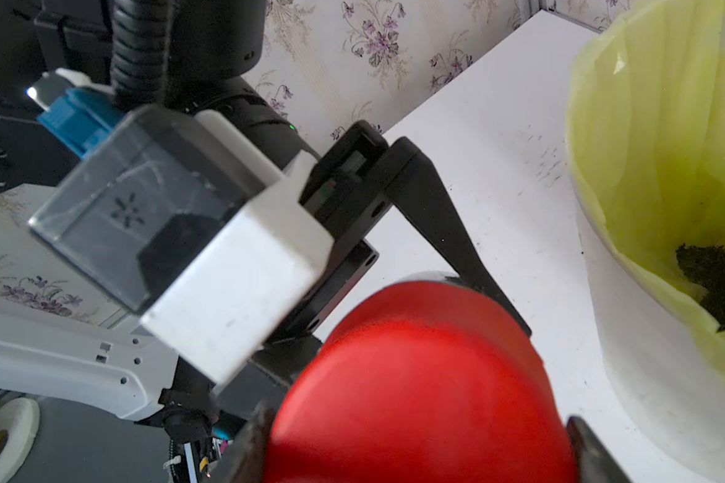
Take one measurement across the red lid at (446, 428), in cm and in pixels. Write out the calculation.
True size: about 5.7 cm
Edges: (273, 428), (564, 428)
Apparent size = 564 - 273 = 291 px
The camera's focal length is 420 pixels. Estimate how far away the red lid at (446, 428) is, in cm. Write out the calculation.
Depth = focal length * true size / apparent size = 420 * 5.7 / 291 = 8.2 cm
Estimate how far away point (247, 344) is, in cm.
9.2
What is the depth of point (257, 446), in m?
0.084
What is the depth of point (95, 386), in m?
0.359
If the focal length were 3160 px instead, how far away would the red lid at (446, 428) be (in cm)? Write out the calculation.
Depth = focal length * true size / apparent size = 3160 * 5.7 / 291 = 61.9 cm
